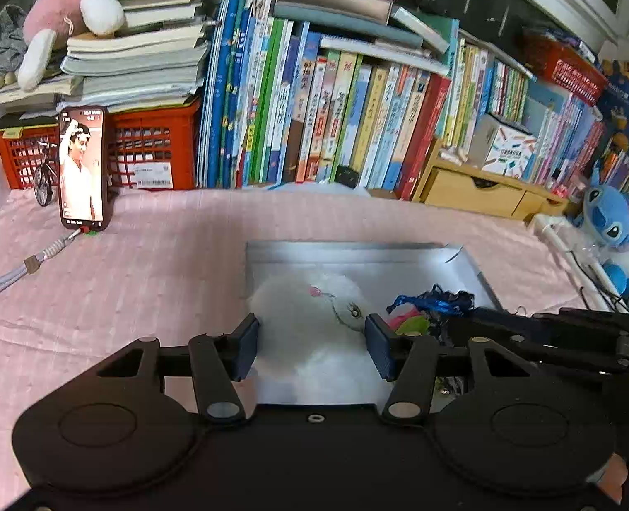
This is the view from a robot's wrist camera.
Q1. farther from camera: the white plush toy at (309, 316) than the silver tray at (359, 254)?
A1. No

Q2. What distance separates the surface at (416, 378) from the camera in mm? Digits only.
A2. 71

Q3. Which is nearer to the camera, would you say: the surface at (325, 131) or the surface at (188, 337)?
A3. surface at (188, 337)

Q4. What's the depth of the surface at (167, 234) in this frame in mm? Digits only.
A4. 354

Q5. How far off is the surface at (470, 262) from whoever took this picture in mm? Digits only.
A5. 387

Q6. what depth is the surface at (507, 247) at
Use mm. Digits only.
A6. 484

